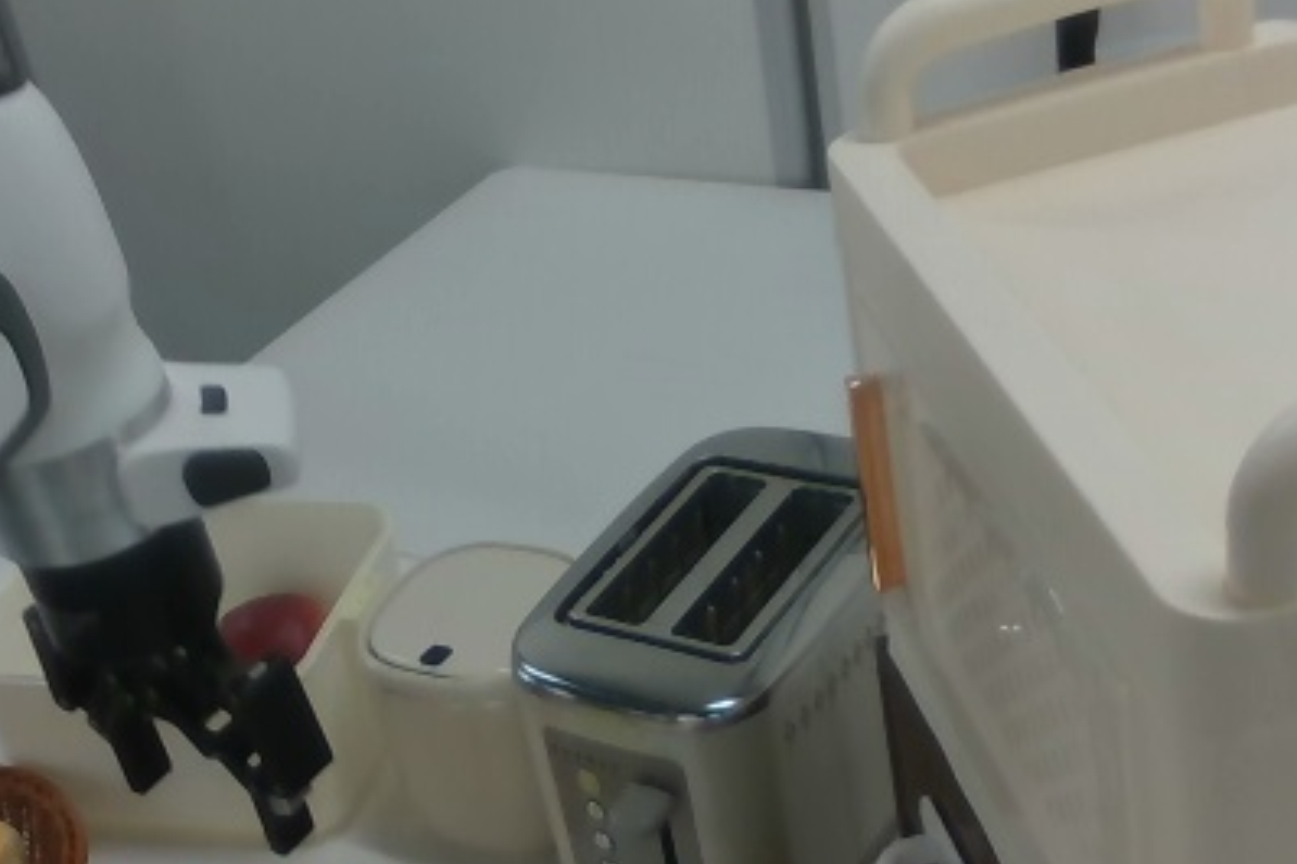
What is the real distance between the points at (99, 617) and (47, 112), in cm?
19.7
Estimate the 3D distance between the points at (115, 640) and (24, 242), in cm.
17.2
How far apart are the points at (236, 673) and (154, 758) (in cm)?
13.3
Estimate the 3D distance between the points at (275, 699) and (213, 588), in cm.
5.2
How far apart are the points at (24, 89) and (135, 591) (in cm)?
19.6
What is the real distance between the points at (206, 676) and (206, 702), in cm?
1.5
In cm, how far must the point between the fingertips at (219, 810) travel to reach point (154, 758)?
4.5
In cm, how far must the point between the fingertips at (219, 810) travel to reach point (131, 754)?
4.9
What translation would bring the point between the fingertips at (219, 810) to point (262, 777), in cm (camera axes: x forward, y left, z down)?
-6.5, -2.5, -2.2
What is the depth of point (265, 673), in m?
0.784
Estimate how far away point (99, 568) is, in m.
0.765
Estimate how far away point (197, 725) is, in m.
0.810
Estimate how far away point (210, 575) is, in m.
0.796
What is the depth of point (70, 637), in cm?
78.4
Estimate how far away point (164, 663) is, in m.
0.805
